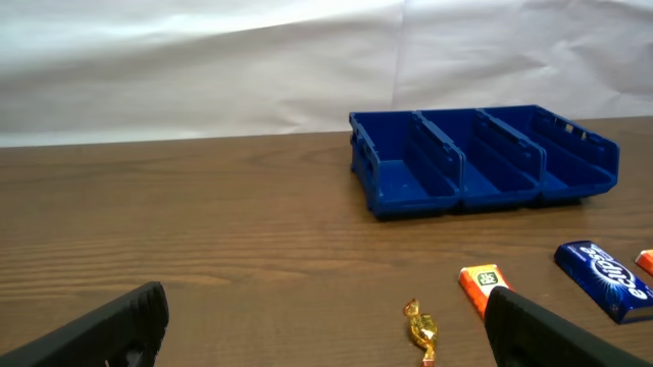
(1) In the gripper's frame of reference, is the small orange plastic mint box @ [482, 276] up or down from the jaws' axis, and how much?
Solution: The gripper should go 5.3 inches down.
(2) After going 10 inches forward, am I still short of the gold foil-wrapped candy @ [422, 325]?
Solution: no
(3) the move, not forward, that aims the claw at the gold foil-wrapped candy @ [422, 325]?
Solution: Adjust 2.9 inches right and 5.6 inches down.
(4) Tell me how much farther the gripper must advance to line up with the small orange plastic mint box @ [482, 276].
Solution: About 6.7 inches.
